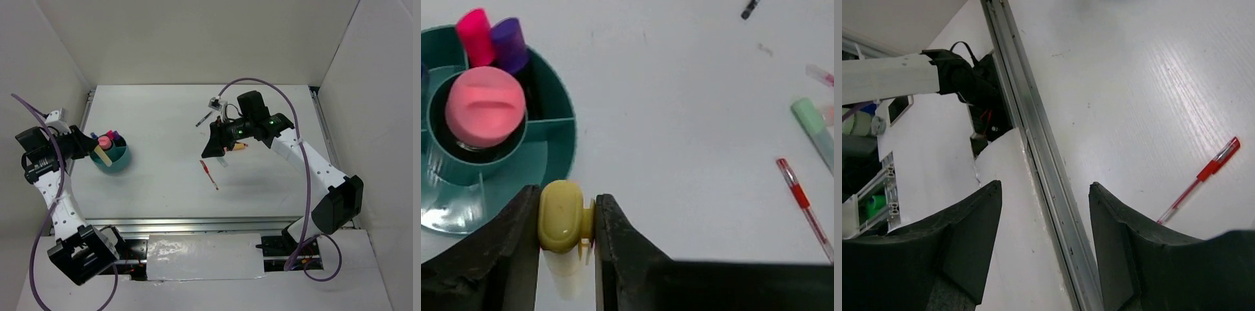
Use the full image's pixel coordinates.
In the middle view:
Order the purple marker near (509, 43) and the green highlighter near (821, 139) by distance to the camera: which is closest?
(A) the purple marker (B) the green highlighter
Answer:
A
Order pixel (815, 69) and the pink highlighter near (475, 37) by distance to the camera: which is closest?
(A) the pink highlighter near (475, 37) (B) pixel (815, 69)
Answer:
A
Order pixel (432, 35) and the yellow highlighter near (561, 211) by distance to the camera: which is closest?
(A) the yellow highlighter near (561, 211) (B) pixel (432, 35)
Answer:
A
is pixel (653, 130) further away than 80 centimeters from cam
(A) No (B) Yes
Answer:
A
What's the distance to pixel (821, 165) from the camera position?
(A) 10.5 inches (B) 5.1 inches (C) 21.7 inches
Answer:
C
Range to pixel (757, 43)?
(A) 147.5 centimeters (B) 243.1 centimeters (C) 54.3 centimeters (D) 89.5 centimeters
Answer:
C
